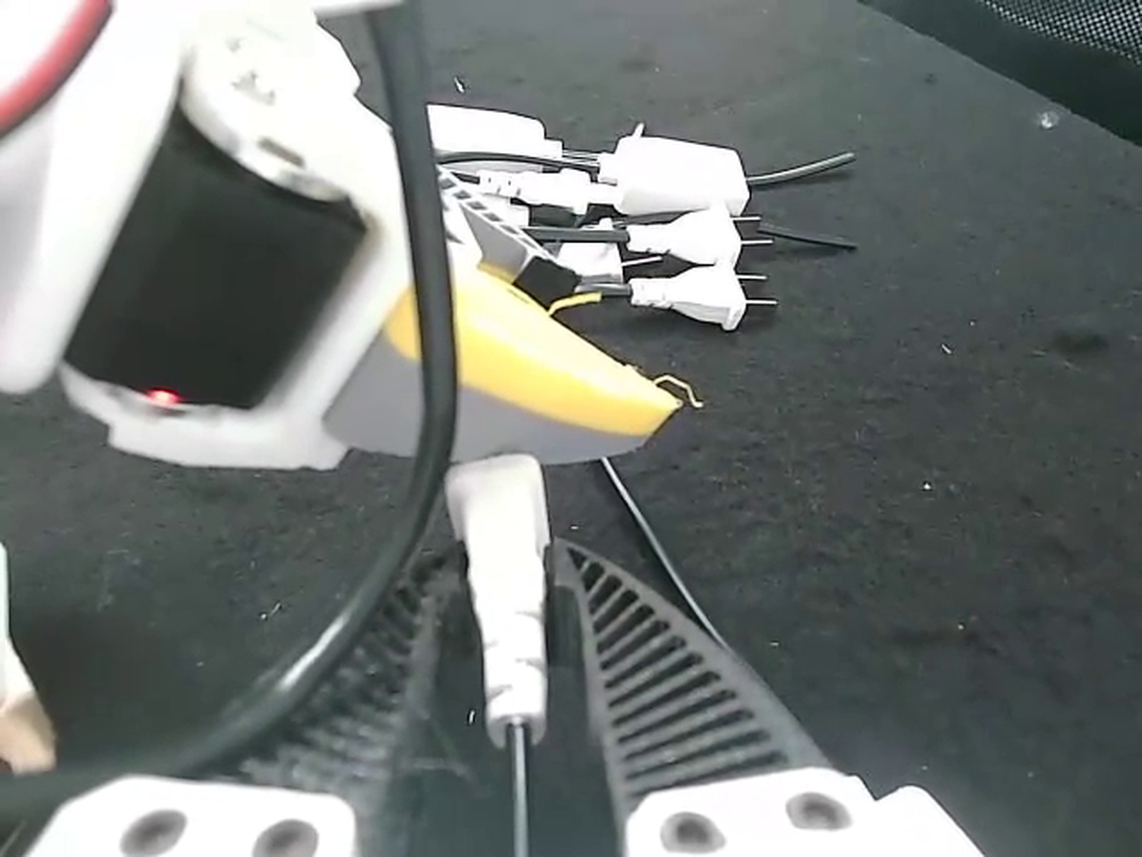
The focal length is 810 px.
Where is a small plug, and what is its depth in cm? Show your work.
Position in the image: (502, 518)
Edges: (491, 457), (524, 724)
Span in the image = sqrt((524 - 491)^2 + (724 - 457)^2) = 269 px
True span: about 3.9 cm
Distance from the camera = focal length * true span / span in the image = 810 * 3.9 / 269 = 11.7 cm
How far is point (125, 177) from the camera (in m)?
0.087
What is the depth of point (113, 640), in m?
0.193
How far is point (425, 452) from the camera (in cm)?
10.4
